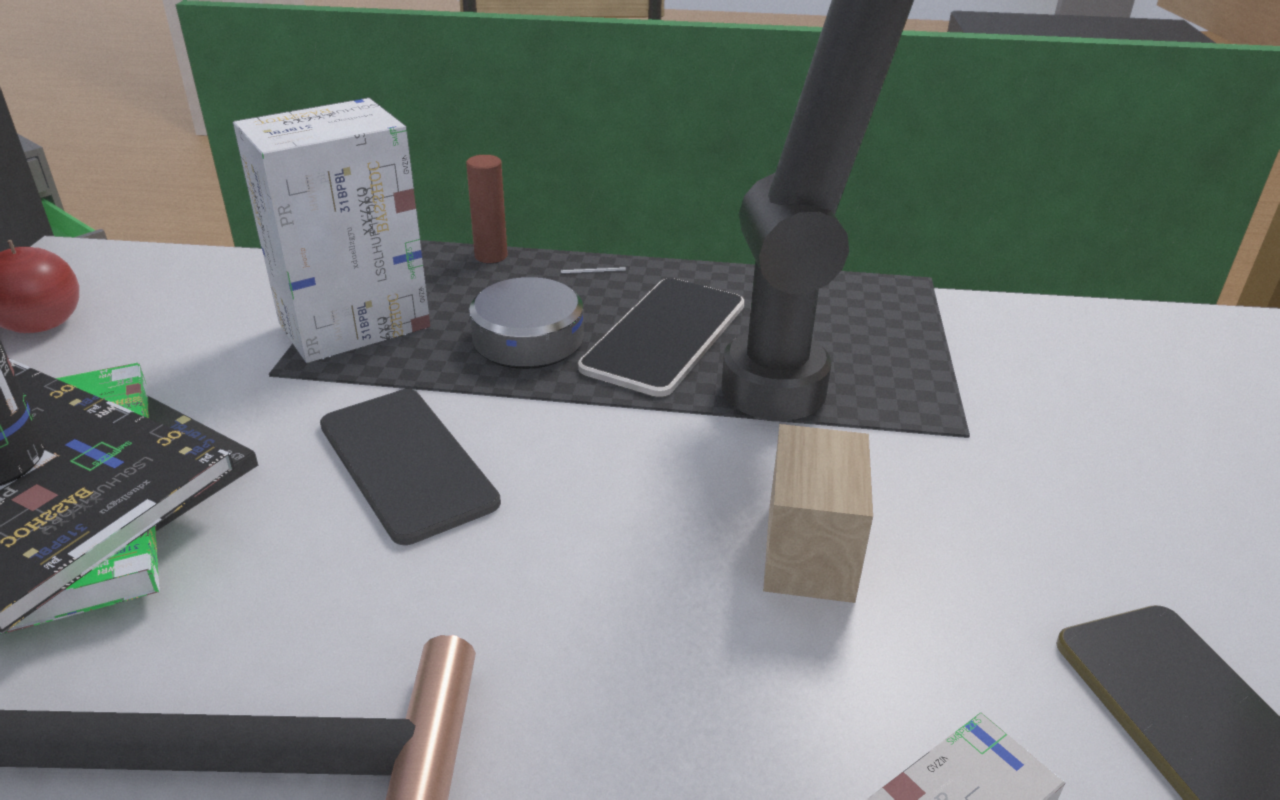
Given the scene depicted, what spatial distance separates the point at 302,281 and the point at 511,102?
1.746 ft

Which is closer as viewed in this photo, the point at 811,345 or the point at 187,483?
the point at 187,483

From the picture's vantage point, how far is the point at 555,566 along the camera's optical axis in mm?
565

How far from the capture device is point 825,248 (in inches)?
23.88

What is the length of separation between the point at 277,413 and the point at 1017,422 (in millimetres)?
515

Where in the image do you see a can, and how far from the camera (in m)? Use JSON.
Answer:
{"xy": [527, 322], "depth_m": 0.713}

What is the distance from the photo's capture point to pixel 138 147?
128.95 inches

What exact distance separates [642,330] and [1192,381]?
41.3 centimetres

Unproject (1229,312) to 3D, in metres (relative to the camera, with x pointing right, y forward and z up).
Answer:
(0.491, 0.819, 0.073)

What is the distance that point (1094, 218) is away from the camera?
116.2cm

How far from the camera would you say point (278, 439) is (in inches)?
25.86

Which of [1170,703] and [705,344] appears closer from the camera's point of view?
[1170,703]

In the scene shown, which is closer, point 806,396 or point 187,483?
point 187,483

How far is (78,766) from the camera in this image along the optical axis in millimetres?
443

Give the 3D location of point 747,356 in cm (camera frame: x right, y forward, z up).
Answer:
(7.5, 68.1, 3.0)

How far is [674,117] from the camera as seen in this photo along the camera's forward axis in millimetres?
1139

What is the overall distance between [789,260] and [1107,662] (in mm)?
285

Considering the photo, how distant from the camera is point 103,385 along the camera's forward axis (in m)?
0.65
